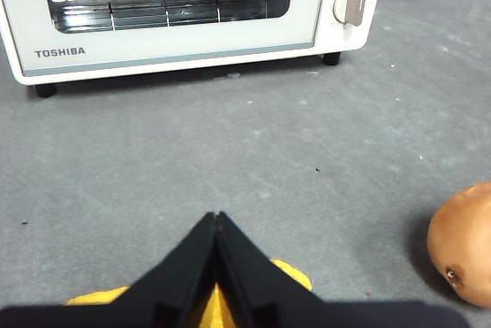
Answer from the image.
How far in the gripper's pointing direction does the oven near x=174, y=56 lie beyond the fingertips? Use mm. Number only.
297

how far left-right is the oven near x=174, y=56 relative to the hand
Use mm. Number only. Count right as positive.
-41

vertical offset, wrist-cam image, gripper line to the oven near x=174, y=56
Use mm. Number only. Count down as positive.
-14

